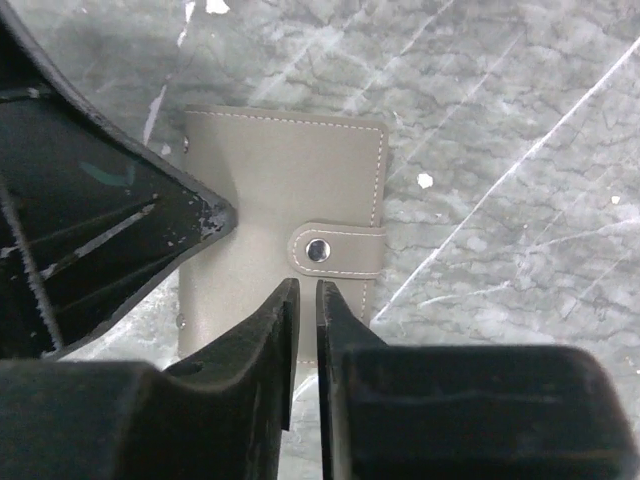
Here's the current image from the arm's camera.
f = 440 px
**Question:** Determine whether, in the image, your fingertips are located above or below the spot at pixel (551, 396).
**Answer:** Above.

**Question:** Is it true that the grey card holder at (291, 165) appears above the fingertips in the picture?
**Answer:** Yes.

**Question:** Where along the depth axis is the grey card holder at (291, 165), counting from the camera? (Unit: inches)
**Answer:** 6.7 in.

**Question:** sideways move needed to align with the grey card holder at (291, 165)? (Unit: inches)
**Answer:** Left by 0.3 in.

